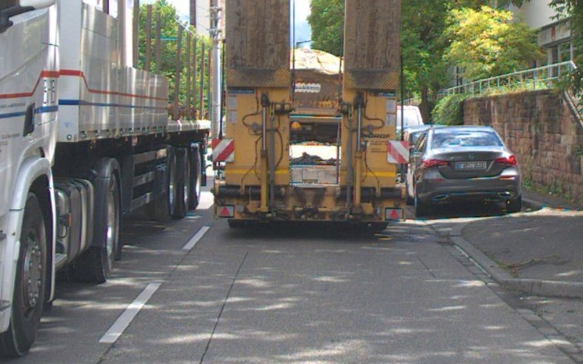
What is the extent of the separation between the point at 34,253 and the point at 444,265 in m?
6.27

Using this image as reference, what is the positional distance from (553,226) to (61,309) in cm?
846

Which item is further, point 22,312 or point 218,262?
point 218,262

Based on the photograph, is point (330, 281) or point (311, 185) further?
point (311, 185)

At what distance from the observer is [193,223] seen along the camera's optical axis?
1818cm

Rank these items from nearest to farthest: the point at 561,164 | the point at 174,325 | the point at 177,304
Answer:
the point at 174,325, the point at 177,304, the point at 561,164

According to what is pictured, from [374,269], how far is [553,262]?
6.21ft

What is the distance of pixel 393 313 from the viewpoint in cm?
976

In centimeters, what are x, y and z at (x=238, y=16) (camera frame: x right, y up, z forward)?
(-67, 199, 1491)

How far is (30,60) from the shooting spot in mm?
7612

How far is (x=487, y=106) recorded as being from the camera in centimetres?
3001

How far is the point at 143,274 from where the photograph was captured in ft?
39.5

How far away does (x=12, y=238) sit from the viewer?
740 cm

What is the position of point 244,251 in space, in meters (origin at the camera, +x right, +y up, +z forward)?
(-0.56, -0.79, 14.40)

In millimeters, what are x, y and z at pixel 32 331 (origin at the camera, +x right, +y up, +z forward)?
(-1696, -935, 7952)

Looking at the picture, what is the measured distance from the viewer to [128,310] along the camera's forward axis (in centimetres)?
985

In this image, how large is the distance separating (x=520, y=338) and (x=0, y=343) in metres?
3.64

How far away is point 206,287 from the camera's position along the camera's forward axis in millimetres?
11259

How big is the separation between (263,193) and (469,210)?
20.5 ft

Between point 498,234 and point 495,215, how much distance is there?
376 cm

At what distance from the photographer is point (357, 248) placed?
15.0 metres

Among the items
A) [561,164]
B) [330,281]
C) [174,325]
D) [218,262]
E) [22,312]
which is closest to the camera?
[22,312]

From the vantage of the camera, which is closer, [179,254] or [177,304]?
[177,304]
